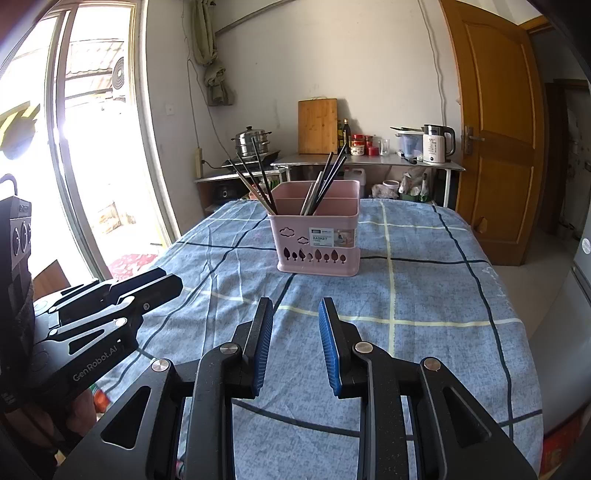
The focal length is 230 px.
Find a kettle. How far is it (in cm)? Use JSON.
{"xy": [436, 152], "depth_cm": 101.6}
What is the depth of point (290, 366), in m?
0.242
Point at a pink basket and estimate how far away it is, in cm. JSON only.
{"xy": [318, 244], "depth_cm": 36.8}
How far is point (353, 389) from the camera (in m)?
0.066
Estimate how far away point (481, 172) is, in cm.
101.8
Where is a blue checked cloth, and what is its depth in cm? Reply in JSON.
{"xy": [425, 292], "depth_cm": 30.3}
